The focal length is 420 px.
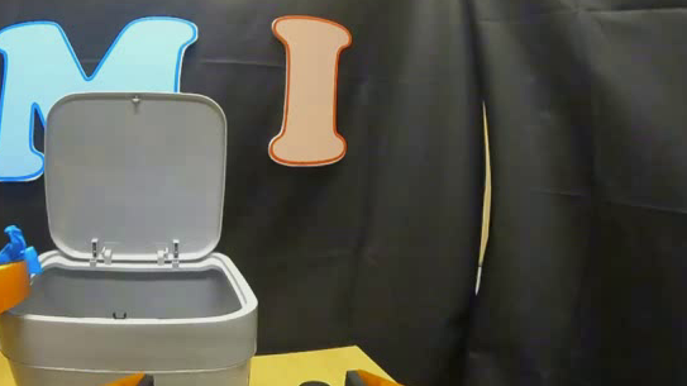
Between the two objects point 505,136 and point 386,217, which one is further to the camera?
point 386,217

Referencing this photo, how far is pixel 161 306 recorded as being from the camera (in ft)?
1.318

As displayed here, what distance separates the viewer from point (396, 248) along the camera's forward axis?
0.800m

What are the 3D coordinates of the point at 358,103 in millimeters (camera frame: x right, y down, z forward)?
(34, -192, 746)

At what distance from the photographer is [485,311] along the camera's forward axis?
0.745 meters

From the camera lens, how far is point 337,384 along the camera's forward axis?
1.892 feet

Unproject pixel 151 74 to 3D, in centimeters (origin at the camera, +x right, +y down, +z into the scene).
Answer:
(-28.4, -21.2, 53.6)

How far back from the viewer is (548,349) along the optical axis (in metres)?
0.622

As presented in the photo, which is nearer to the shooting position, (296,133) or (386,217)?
(296,133)

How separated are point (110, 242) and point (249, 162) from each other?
0.312 meters

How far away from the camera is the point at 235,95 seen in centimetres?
61.4

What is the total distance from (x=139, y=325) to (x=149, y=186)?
229 millimetres

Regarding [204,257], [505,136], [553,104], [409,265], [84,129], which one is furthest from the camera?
[409,265]

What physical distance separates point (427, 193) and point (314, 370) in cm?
43.3

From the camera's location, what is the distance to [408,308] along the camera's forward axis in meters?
0.802

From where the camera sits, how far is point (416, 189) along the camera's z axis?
31.21 inches

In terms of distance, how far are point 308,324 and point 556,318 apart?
483mm

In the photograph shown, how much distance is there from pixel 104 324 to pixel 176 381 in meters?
0.065

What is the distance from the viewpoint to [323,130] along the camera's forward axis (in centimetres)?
71.1

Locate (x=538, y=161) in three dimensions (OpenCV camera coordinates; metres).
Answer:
(0.359, -0.067, 0.669)

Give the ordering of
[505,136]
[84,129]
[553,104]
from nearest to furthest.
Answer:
1. [84,129]
2. [553,104]
3. [505,136]

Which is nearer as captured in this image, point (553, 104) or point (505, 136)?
point (553, 104)

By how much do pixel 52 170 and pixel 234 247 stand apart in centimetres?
37.4
